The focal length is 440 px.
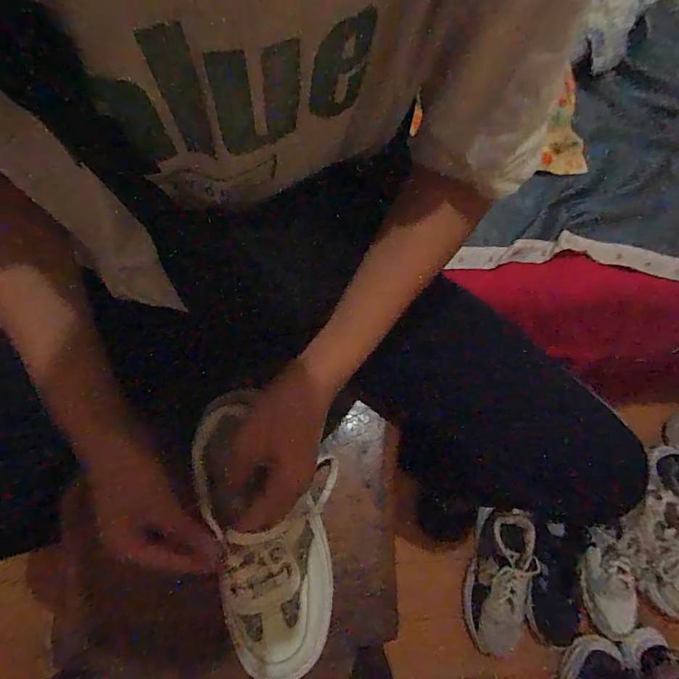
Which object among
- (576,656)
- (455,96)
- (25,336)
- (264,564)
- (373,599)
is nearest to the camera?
(455,96)

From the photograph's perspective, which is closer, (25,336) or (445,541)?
(25,336)

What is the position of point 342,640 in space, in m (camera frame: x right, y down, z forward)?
(0.002, 0.293, 0.426)

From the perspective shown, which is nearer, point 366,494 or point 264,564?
point 264,564

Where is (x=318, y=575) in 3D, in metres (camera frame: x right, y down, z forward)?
(-0.018, 0.211, 0.392)

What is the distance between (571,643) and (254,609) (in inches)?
29.21

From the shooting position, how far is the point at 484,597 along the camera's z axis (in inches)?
31.65

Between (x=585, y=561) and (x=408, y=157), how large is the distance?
2.841ft

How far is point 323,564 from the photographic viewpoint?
40.0 cm

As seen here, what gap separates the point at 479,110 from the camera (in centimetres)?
24.6

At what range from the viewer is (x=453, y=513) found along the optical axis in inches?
35.26

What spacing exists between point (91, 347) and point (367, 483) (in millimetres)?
302

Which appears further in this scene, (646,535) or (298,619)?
(646,535)

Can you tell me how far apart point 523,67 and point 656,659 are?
3.344 feet

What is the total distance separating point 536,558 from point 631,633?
22.3cm

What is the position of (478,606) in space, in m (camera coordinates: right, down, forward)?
(0.258, 0.495, 0.812)

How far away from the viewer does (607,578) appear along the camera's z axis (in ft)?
2.667

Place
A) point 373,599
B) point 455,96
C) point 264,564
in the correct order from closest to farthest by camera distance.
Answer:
point 455,96
point 264,564
point 373,599

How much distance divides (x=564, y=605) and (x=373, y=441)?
63.0 cm

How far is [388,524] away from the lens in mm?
464

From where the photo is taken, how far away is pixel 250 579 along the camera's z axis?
0.357 meters

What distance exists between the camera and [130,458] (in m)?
0.356

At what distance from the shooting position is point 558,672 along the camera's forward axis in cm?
78.4
